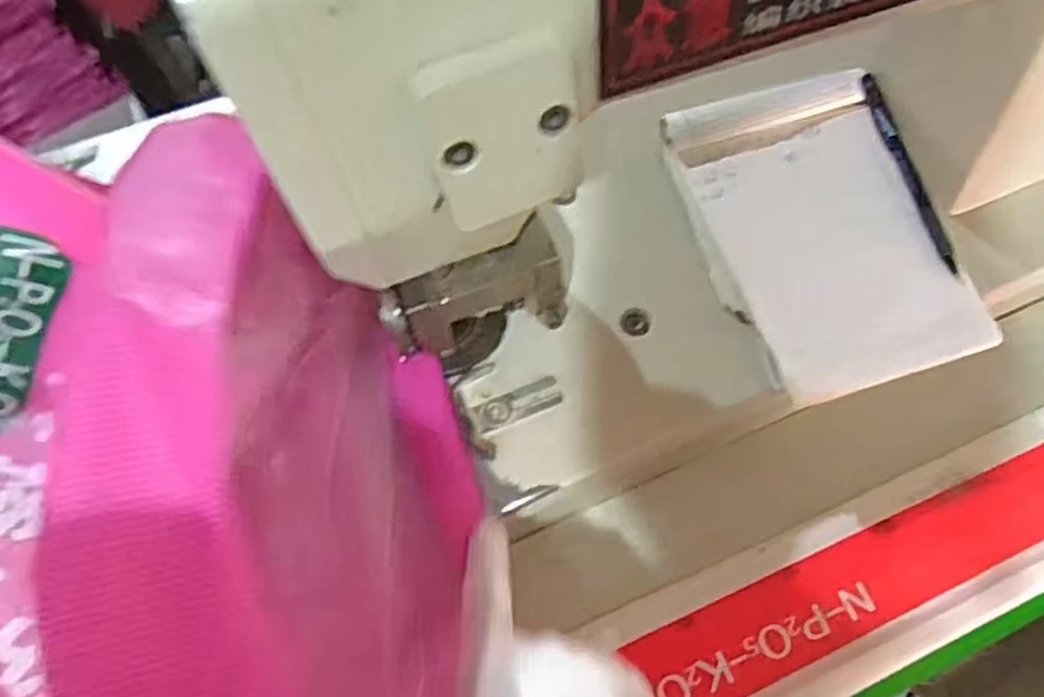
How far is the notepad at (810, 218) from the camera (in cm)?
44.8
